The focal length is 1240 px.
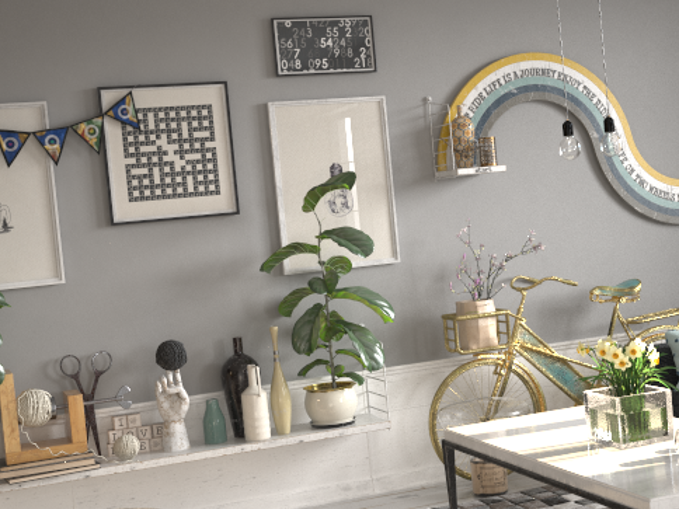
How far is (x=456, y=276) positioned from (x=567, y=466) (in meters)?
2.32

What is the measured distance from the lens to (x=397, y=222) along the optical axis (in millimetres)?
5995

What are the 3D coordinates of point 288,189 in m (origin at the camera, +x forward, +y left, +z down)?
(5.80, 0.23, -0.30)

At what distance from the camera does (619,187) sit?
634cm

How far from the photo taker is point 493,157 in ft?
20.2

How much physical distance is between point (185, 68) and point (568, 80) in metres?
1.94

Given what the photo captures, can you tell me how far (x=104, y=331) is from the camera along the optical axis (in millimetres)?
5563

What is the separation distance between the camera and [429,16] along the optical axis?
604cm

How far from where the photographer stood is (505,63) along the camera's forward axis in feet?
20.1

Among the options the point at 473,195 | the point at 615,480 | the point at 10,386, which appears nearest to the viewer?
the point at 615,480

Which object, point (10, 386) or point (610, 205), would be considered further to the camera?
point (610, 205)

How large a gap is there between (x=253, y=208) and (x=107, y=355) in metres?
0.93

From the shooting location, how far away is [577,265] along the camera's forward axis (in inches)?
248

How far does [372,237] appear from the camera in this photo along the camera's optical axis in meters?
5.93

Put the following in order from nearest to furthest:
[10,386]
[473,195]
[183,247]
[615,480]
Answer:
[615,480]
[10,386]
[183,247]
[473,195]

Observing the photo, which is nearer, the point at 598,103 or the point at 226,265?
the point at 226,265

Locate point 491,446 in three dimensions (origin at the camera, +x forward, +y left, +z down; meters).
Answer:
(4.31, -0.53, 0.67)

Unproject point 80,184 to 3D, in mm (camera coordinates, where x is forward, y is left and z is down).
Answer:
(5530, 1126, -307)

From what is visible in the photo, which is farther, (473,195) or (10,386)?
(473,195)

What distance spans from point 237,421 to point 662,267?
2.43 m

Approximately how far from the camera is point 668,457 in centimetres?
381

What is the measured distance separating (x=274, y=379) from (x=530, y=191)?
1661 mm

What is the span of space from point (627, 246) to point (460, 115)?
119cm
